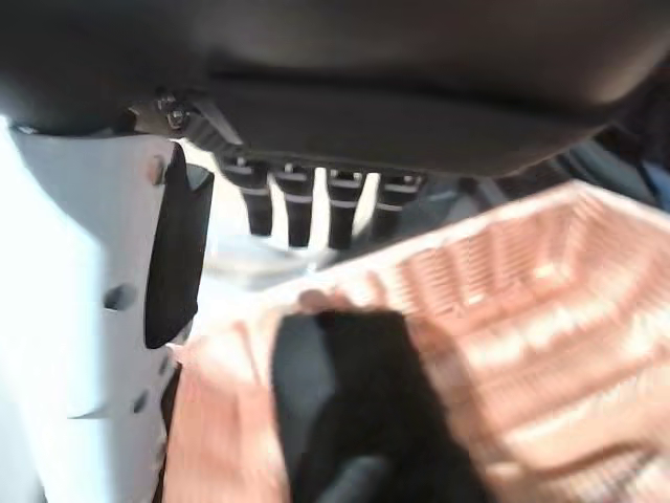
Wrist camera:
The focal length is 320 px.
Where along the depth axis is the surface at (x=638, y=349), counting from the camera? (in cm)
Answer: 22.0 cm
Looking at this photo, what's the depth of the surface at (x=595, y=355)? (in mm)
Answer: 220 mm
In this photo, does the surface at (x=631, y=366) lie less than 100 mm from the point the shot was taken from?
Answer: No
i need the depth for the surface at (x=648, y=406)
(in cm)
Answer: 19.8 cm
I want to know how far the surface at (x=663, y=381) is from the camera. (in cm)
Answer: 20.7 cm
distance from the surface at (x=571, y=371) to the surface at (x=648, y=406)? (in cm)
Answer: 4.7 cm
